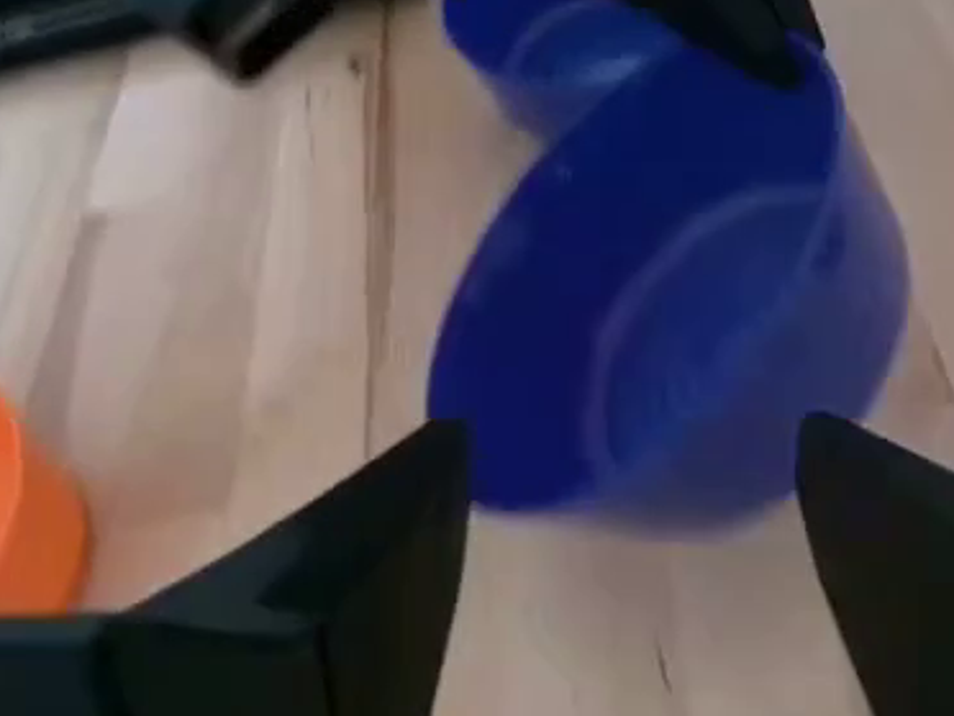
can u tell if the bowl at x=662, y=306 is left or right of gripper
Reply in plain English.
To bring the tool in line with the bowl at x=662, y=306, nudge it right.
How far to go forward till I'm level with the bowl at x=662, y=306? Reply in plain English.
The fingertips would draw even with the bowl at x=662, y=306 after a forward move of 10.2 cm.
